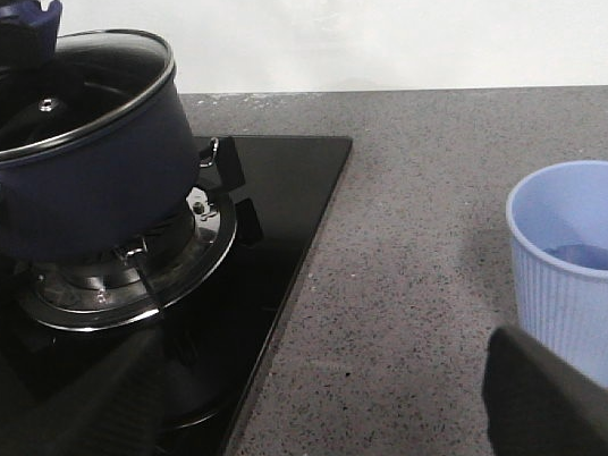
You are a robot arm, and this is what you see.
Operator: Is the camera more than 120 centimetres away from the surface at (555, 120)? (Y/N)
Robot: N
